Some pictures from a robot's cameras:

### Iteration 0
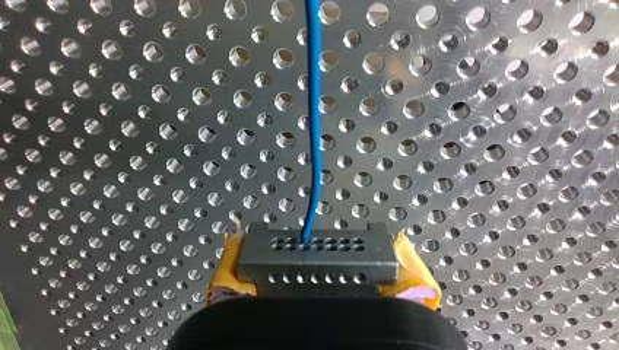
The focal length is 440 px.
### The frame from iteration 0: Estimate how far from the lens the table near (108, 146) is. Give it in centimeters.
Around 23.3 cm.


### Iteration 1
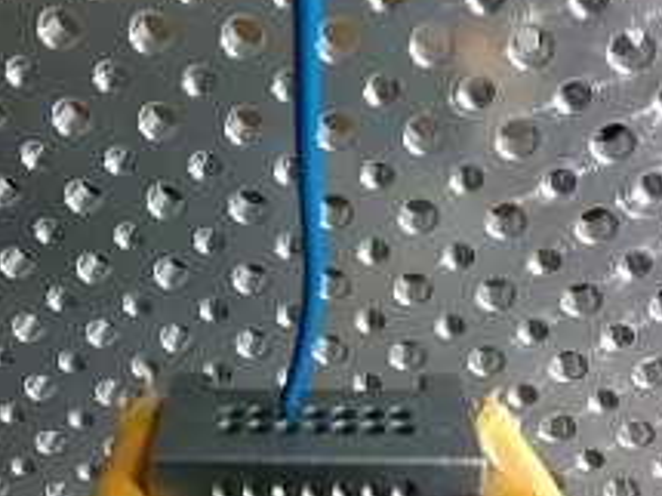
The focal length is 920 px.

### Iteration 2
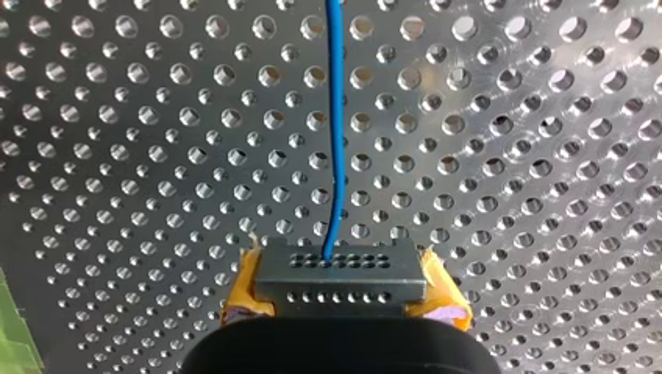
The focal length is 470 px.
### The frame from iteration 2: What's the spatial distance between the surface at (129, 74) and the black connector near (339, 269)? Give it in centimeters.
Around 15.3 cm.

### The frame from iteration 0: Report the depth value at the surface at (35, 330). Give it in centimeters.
It's about 33.2 cm away.

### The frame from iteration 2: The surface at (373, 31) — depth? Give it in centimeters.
Somewhere near 18.9 cm.

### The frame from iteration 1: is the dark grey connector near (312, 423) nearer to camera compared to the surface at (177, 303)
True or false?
true

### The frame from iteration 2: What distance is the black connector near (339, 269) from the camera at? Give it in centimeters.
11.6 cm or so.

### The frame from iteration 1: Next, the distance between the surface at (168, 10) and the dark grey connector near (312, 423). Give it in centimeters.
Looks like 11.3 cm.

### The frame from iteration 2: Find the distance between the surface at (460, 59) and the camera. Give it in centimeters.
Approximately 19.1 cm.

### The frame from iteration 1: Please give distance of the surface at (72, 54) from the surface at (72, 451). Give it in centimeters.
Around 11.9 cm, point to point.

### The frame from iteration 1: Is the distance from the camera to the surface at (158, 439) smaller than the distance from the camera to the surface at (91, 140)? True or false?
true

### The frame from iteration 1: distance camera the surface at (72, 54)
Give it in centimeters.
Depth: 20.5 cm.

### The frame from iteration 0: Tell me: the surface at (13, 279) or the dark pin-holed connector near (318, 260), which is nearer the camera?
Closer: the dark pin-holed connector near (318, 260)

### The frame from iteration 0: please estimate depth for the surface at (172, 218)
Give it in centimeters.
Somewhere near 25.5 cm.

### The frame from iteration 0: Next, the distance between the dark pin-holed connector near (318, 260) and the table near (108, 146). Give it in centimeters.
About 16.5 cm apart.

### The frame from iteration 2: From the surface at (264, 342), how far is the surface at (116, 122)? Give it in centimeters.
approx 18.7 cm

